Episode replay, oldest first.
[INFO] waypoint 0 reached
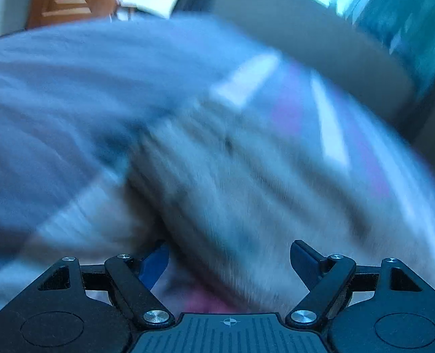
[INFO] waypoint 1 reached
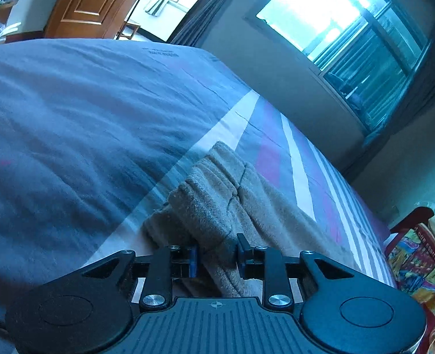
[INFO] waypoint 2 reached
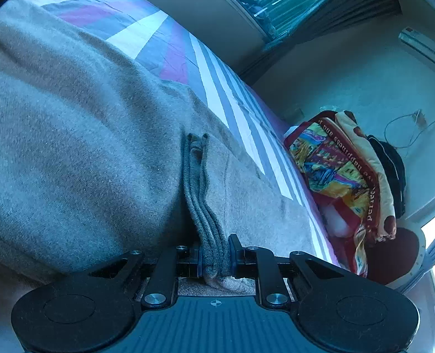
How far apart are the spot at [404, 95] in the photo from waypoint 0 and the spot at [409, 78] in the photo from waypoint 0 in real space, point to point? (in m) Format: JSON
{"result_m": 0.16}
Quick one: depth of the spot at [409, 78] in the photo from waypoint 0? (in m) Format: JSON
{"result_m": 1.48}
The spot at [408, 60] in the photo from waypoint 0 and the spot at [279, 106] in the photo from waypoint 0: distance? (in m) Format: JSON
{"result_m": 2.13}
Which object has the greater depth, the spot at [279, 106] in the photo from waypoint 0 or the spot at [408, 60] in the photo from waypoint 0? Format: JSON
{"result": "spot at [408, 60] in the photo from waypoint 0"}
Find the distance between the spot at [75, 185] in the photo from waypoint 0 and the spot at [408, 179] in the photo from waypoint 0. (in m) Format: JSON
{"result_m": 0.76}
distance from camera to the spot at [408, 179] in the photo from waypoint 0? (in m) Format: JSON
{"result_m": 0.57}
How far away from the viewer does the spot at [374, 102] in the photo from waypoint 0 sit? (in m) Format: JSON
{"result_m": 1.65}
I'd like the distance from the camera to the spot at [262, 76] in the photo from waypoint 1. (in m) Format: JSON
{"result_m": 1.66}
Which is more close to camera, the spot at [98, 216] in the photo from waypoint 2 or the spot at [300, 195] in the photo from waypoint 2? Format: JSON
{"result": "spot at [98, 216] in the photo from waypoint 2"}
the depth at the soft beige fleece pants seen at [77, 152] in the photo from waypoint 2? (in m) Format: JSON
{"result_m": 0.10}
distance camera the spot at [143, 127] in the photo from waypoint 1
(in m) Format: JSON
{"result_m": 0.24}
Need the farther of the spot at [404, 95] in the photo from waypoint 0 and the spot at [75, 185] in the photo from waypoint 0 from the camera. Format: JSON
{"result": "spot at [404, 95] in the photo from waypoint 0"}
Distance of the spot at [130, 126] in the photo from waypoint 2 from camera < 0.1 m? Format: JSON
{"result": false}
